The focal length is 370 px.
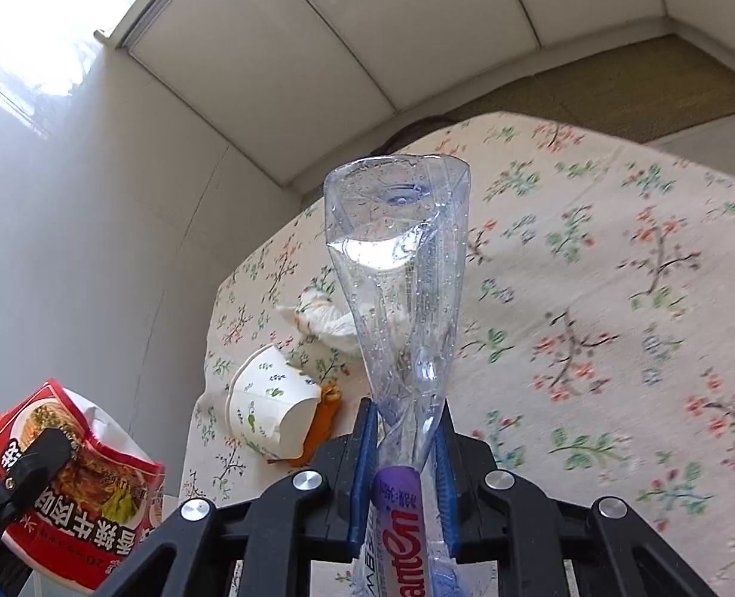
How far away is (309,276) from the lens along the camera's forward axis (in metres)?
0.364

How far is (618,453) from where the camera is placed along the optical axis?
0.475 ft

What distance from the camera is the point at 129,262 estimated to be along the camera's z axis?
553 mm

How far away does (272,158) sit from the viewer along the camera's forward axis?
946 millimetres

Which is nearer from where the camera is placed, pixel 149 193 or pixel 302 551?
pixel 302 551

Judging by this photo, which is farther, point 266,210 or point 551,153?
point 266,210

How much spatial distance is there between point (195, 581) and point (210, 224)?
0.801m

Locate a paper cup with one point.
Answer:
(271, 410)

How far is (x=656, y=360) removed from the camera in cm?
15.3

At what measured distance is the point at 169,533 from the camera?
2.18 inches

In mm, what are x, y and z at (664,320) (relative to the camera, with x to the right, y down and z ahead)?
(166, 10, 158)

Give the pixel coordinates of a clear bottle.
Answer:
(397, 296)

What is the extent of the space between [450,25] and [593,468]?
85.9 centimetres

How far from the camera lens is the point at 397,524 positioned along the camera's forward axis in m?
0.078

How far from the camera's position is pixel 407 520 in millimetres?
78

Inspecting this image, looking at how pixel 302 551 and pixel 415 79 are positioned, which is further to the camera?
pixel 415 79

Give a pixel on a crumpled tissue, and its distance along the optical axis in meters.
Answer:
(328, 320), 0.280 meters

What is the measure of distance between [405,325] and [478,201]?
0.733 feet

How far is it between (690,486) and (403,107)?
0.924m

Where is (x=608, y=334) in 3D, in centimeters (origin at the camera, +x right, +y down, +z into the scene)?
(13.6, 1.9, 17.7)
